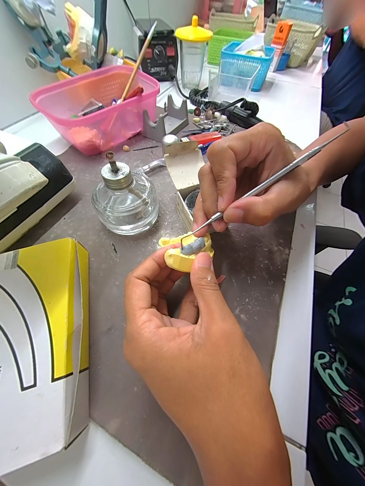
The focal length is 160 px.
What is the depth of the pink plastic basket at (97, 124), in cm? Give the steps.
Edge pixels: (48, 121), (159, 84)
Real size ≈ 21.5 cm
Size in the image = sqrt((159 - 48)^2 + (121 - 84)^2) = 117 px
Distance from the camera = focal length * real size / size in the image = 160 * 21.5 / 117 = 29.4 cm
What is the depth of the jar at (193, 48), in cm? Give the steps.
Edge pixels: (192, 17), (200, 81)
Real size ≈ 16.7 cm
Size in the image = sqrt((200 - 192)^2 + (81 - 17)^2) = 64 px
Distance from the camera = focal length * real size / size in the image = 160 * 16.7 / 64 = 41.8 cm
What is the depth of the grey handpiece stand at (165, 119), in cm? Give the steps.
Edge pixels: (143, 135), (186, 100)
Real size ≈ 11.0 cm
Size in the image = sqrt((186 - 143)^2 + (135 - 100)^2) = 55 px
Distance from the camera = focal length * real size / size in the image = 160 * 11.0 / 55 = 32.0 cm
